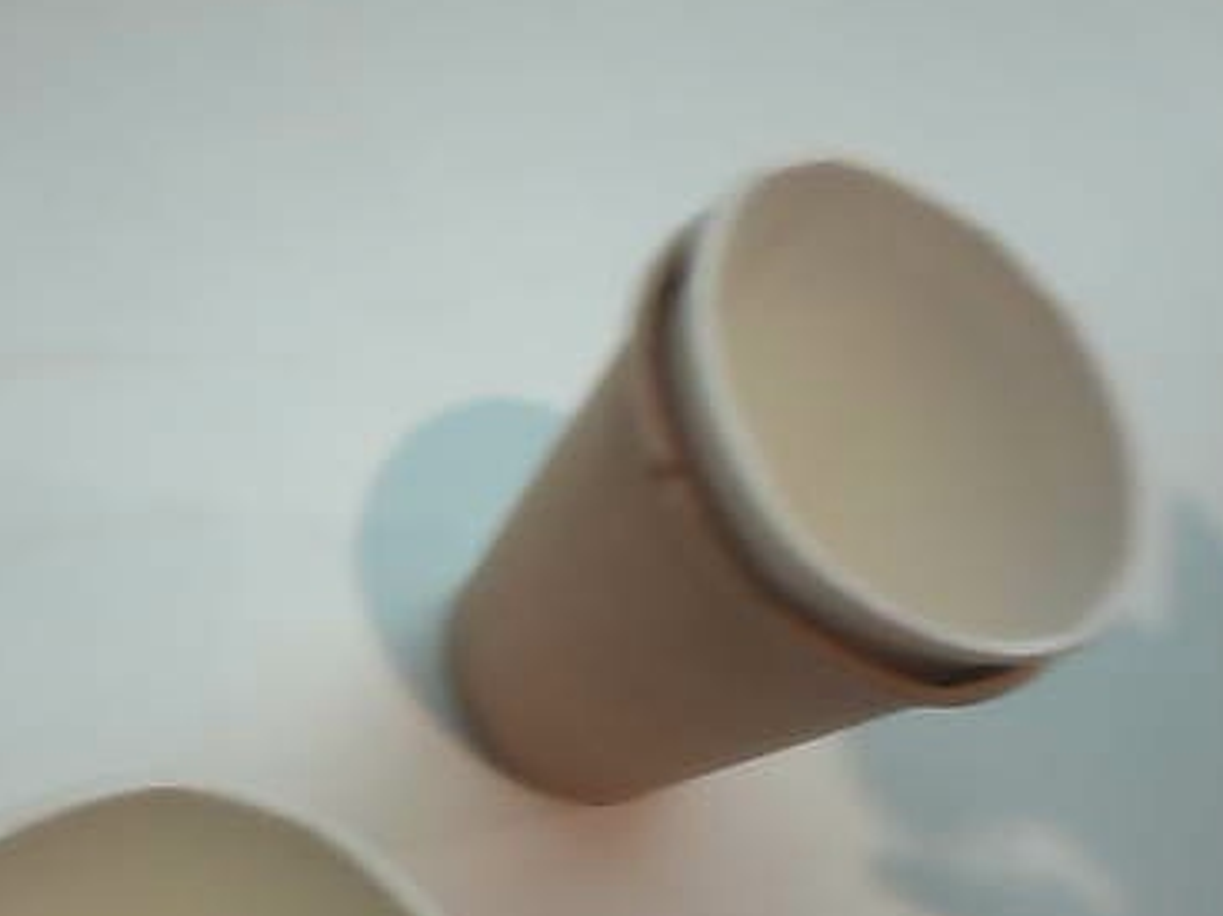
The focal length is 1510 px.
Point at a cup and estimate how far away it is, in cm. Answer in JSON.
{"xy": [838, 497], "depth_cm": 25.5}
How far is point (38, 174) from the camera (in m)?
0.274
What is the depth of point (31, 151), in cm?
27.5
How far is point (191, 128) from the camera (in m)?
0.292
